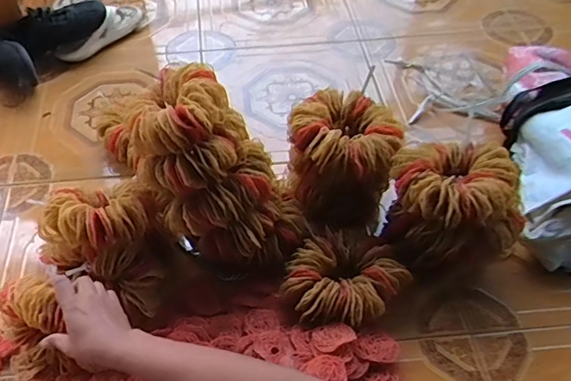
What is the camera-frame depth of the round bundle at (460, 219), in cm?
76.1
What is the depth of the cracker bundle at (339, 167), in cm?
83.4
